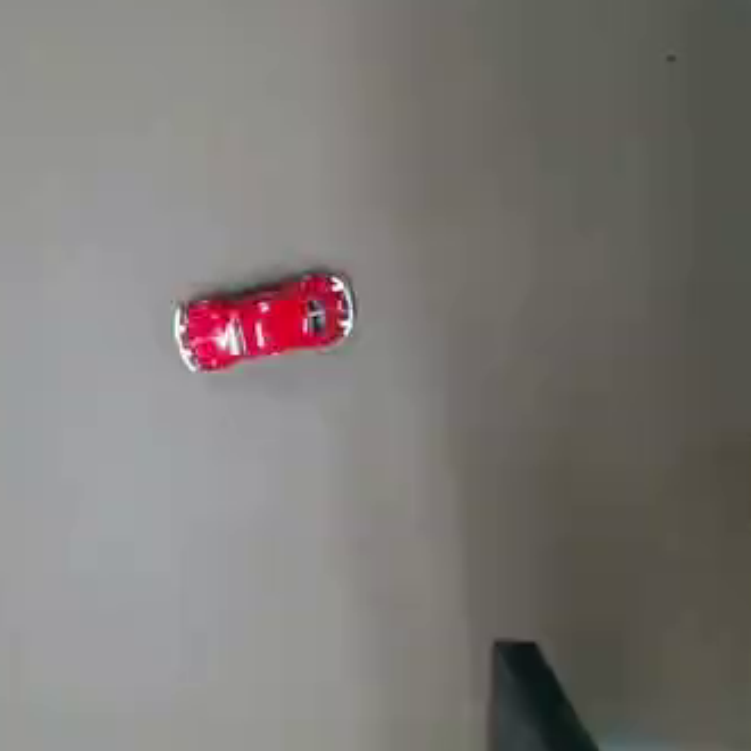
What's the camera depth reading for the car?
578 mm
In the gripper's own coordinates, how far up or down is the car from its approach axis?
up 28 mm
